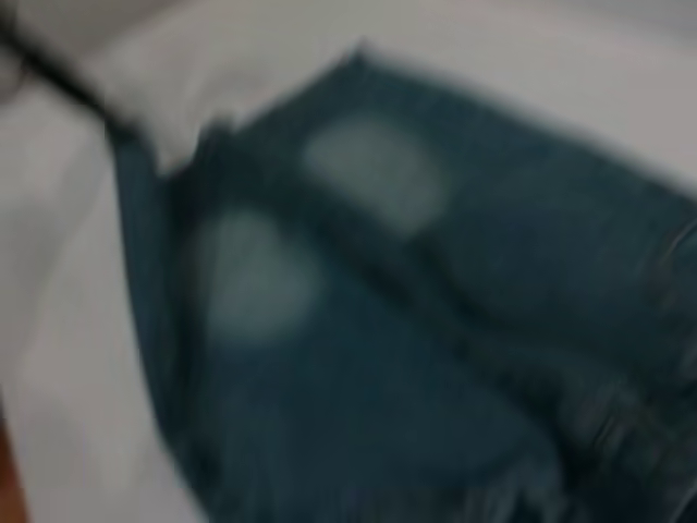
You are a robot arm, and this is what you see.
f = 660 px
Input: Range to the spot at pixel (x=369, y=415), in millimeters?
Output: 369 mm
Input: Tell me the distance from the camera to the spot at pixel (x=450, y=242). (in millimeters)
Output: 432 mm
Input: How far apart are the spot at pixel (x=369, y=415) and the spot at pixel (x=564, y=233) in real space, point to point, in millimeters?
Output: 162 mm
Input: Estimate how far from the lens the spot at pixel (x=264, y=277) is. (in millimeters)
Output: 472 mm
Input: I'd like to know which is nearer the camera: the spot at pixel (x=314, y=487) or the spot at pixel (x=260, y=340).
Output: the spot at pixel (x=314, y=487)
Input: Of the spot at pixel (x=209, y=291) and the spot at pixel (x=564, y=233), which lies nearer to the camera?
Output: the spot at pixel (x=564, y=233)
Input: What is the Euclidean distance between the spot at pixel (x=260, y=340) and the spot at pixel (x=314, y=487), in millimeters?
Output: 113 mm
